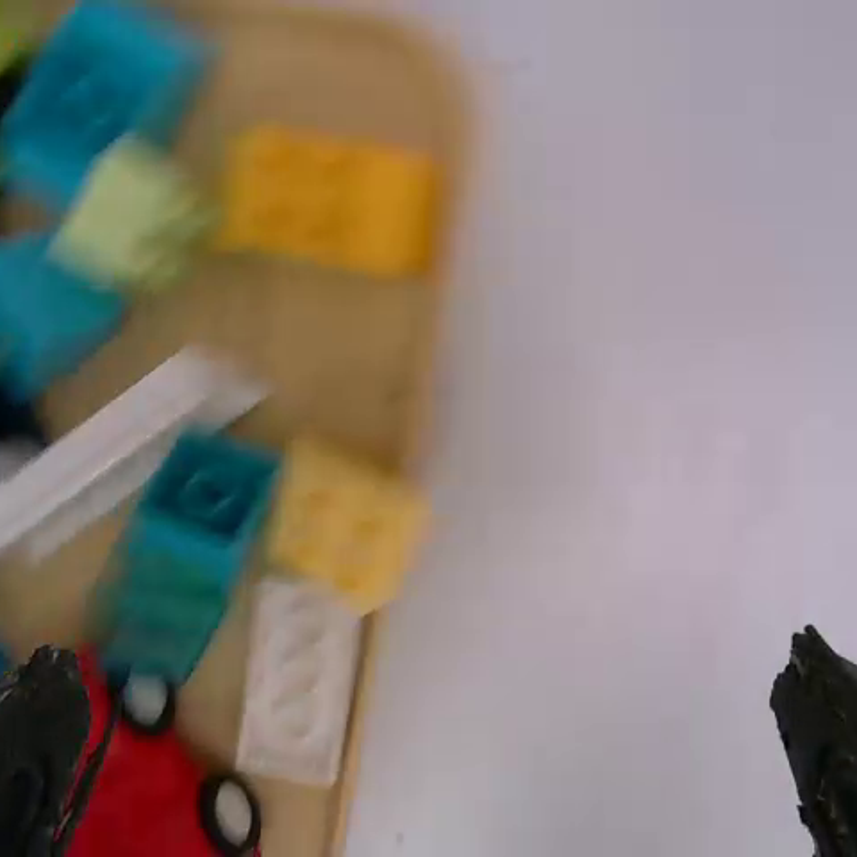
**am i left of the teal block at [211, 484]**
No.

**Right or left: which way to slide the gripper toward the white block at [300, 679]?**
left

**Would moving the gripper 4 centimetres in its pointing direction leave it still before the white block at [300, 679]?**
Yes.

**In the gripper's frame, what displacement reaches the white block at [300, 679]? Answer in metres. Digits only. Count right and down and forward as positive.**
[-0.037, 0.092, 0.092]

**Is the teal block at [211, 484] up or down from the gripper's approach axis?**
down

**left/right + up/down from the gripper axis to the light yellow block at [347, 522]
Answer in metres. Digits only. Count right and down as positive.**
[-0.020, 0.034]

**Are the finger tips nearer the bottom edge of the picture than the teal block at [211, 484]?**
Yes.

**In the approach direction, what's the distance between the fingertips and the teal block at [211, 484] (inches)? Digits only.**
4.2

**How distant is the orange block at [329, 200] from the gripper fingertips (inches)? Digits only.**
5.5

